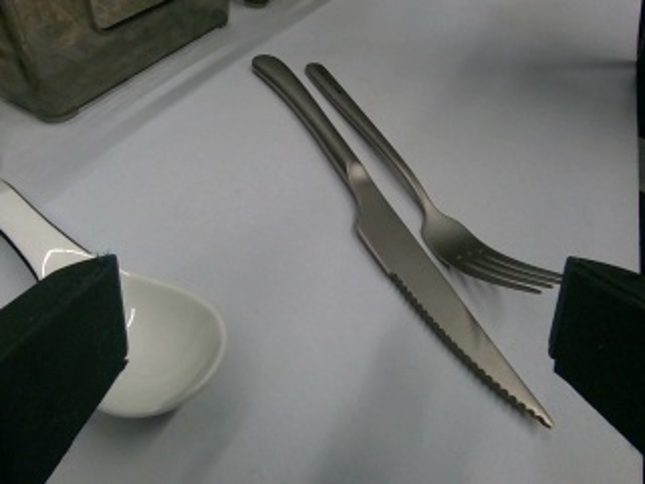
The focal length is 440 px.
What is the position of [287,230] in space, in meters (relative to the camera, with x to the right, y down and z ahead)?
(-0.015, -0.005, 0.184)

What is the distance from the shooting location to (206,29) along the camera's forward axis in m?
0.271

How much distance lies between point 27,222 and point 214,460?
10.4 centimetres

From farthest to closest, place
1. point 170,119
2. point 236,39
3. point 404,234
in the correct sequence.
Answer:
point 236,39 → point 170,119 → point 404,234

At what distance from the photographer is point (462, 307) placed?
0.556ft

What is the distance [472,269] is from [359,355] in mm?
62

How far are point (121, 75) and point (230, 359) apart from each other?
16.7cm

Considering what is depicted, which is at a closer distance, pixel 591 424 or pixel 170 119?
pixel 591 424

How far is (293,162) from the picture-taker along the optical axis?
0.697 feet

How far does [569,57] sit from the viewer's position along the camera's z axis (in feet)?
1.114

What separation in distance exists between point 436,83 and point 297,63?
0.090 metres

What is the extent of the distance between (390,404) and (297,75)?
0.198m

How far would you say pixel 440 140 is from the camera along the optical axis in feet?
0.799

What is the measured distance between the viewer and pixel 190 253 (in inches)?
6.63

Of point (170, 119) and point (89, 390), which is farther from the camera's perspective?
point (170, 119)

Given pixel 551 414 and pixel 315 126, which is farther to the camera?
pixel 315 126

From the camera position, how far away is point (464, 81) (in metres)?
0.291

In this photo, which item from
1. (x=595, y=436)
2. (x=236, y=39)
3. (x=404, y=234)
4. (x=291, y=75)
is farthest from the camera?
(x=236, y=39)

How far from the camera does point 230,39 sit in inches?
10.98

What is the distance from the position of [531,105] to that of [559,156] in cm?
4.9

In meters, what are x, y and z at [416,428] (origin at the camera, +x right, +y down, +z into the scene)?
(0.030, 0.059, 0.140)

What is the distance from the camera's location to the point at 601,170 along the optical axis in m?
0.250

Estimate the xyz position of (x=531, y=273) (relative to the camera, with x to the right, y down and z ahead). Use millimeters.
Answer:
(85, 13, 183)
